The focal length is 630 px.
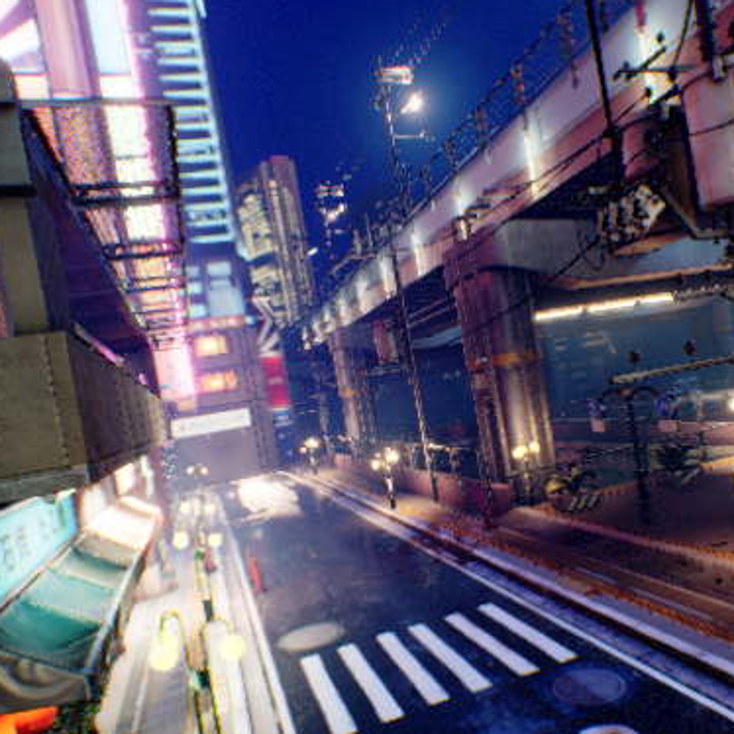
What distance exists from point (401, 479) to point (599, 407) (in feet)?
43.5

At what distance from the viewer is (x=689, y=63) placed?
41.9 ft

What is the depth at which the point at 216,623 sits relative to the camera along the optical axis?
554 inches

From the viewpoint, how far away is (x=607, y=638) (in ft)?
32.9

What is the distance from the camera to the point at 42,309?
5.19m

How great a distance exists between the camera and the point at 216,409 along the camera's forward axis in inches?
1995

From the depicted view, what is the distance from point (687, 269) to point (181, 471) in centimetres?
3950

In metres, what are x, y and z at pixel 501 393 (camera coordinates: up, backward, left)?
(-0.97, -21.00, -4.59)

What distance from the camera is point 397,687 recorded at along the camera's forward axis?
9735 millimetres

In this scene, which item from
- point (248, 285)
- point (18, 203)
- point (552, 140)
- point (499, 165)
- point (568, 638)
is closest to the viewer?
point (18, 203)

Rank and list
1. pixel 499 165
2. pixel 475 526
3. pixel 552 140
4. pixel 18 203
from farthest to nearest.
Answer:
pixel 499 165 > pixel 475 526 > pixel 552 140 > pixel 18 203

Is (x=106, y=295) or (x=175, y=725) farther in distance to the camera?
(x=106, y=295)

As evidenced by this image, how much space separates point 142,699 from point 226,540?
1429cm

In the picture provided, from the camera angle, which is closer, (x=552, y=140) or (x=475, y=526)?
(x=552, y=140)

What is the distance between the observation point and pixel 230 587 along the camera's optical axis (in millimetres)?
17611

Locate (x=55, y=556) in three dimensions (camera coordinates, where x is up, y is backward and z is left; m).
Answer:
(-2.26, -7.43, 3.64)

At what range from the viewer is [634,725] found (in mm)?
7511

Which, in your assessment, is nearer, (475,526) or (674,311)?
(475,526)

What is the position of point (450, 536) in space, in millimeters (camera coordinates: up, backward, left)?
(-5070, -18102, -2502)

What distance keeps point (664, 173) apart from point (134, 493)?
15067 mm

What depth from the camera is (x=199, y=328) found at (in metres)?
50.8

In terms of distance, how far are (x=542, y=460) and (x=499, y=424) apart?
6.13 ft

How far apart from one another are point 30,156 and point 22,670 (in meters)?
3.96
